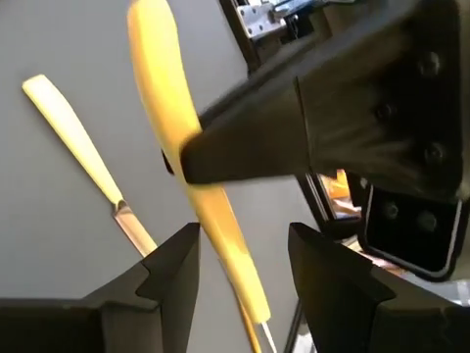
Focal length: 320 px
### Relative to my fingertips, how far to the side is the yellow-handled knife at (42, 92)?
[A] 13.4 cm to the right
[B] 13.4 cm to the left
B

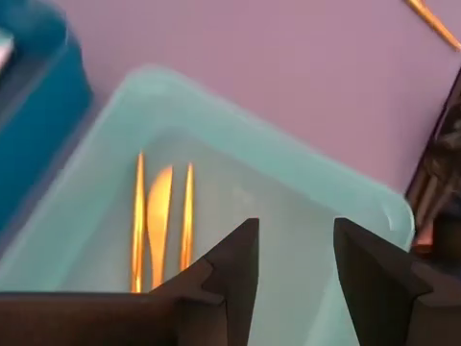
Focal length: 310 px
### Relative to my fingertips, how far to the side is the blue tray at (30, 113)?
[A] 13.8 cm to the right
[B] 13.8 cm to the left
B

